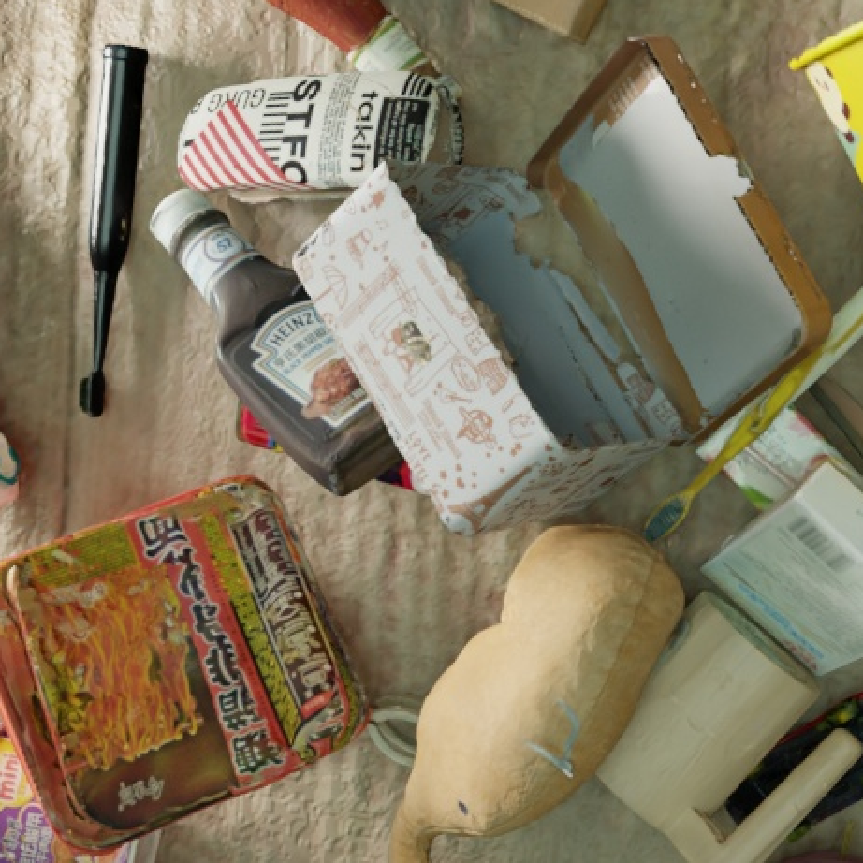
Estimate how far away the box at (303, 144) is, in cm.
92.5
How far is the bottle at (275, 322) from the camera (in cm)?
91.5
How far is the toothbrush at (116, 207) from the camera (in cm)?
98.6
